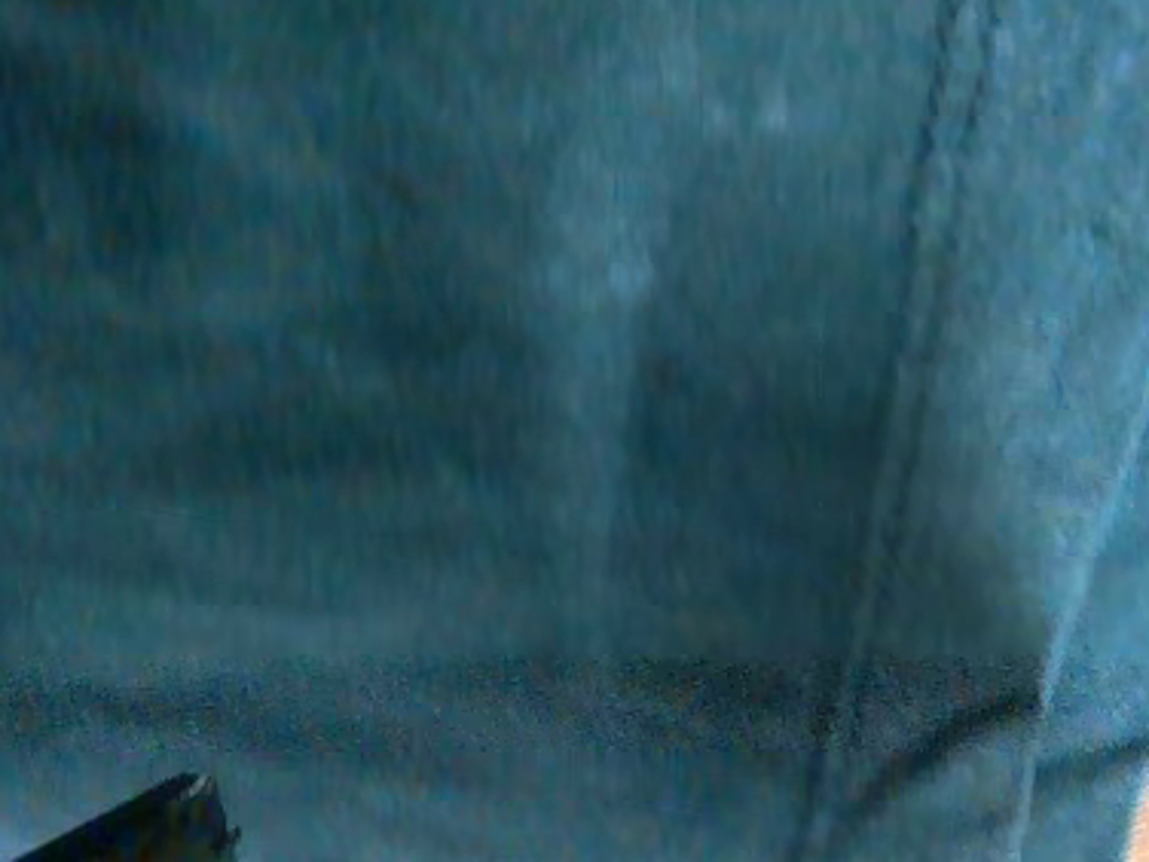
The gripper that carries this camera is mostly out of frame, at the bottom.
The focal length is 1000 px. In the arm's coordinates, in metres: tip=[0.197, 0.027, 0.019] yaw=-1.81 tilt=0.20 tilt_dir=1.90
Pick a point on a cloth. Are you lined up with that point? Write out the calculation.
Cloth: pixel (542, 383)
Where the gripper would land: (732, 647)
Error right in the image ≈ -0.020 m
Error up in the image ≈ 0.033 m
Image right, in the arm's axes = (cos(yaw), sin(yaw)) = (cos(-1.81), sin(-1.81)) = (-0.237, -0.972)
Image up, in the arm's axes = (-sin(yaw), cos(yaw)) = (0.972, -0.237)
Move = error right × image right + error up × image up = -0.020 × (-0.237, -0.972) + 0.033 × (0.972, -0.237) = (0.037, 0.012) m
Target = tip + move = (0.197, 0.027) + (0.037, 0.012) = (0.234, 0.039) m
Distance to move = √(0.037² + 0.012²) = 0.039 m
Lined up (within 0.02 m)? 0.039 ≥ 0.02, so no
